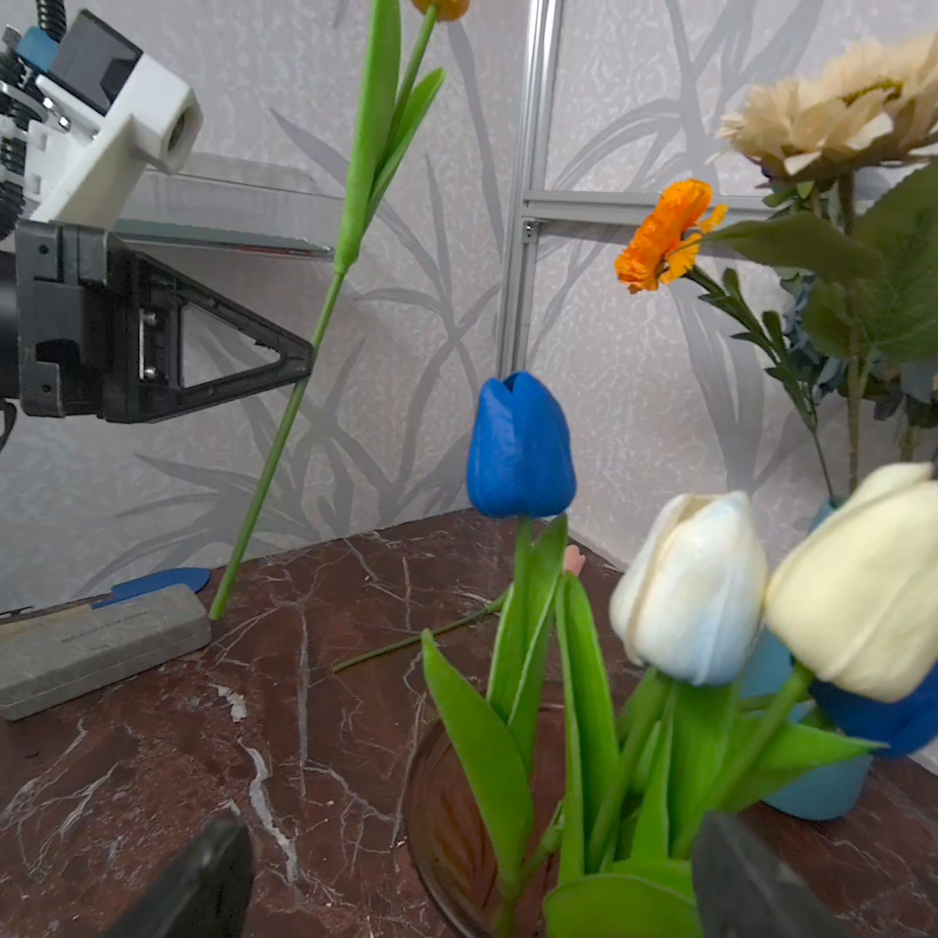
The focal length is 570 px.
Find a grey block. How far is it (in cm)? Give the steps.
Pixel: (77, 654)
Edge pixels: (84, 615), (111, 683)
Apparent size = sqrt((111 - 84)^2 + (683 - 615)^2) = 73 px
True size: about 6.6 cm
Distance = focal length * true size / apparent size = 570 * 6.6 / 73 = 51.5 cm
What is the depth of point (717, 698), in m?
0.148
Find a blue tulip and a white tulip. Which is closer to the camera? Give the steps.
Blue tulip: at (518, 474), depth: about 16.7 cm
White tulip: at (687, 602), depth: about 12.8 cm
Compare the depths: 12.8 < 16.7
Closer to the camera: white tulip
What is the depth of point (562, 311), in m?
0.792
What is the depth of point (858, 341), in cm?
30.2
